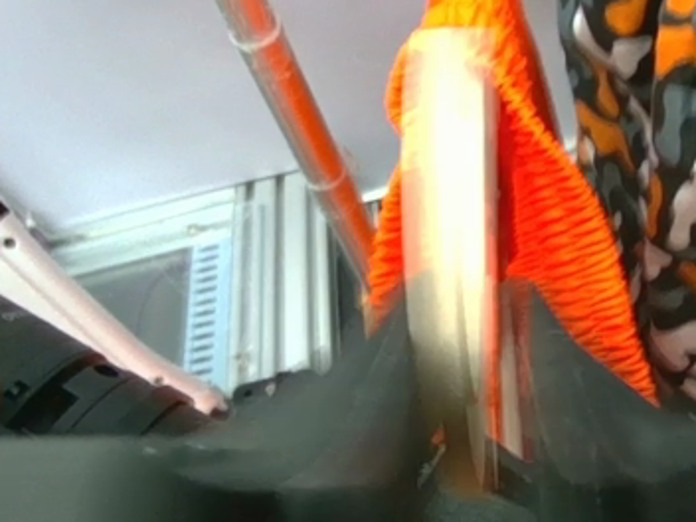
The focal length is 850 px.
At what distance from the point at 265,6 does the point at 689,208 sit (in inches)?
7.55

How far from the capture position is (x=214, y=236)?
816 millimetres

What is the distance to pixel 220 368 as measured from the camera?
0.735 m

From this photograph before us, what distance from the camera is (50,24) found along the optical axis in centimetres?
71.2

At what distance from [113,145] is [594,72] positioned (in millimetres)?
523

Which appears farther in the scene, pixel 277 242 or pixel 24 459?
pixel 277 242

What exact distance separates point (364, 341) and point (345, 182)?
34.6 centimetres

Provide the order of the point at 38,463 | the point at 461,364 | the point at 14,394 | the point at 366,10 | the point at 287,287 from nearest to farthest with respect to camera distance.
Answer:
the point at 38,463
the point at 461,364
the point at 14,394
the point at 366,10
the point at 287,287

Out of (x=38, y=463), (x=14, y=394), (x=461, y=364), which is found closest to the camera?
(x=38, y=463)

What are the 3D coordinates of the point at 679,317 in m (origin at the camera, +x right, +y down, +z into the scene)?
(0.148, 0.025, 0.366)

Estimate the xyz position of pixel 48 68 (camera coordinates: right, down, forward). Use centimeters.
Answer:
(-24.9, -16.5, 75.1)

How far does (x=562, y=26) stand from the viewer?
0.433 meters

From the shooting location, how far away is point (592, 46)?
384 mm

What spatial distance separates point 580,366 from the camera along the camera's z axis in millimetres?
97

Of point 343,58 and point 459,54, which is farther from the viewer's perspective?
point 343,58

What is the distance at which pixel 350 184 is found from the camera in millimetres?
457

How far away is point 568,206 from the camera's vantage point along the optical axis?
6.01 inches

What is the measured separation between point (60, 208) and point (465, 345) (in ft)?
2.748

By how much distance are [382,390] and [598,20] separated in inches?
12.04

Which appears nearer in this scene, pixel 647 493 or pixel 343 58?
pixel 647 493

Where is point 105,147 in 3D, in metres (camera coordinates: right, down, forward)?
(-0.221, -0.108, 0.829)

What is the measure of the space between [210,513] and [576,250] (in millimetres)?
122

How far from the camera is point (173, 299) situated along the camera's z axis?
31.21 inches
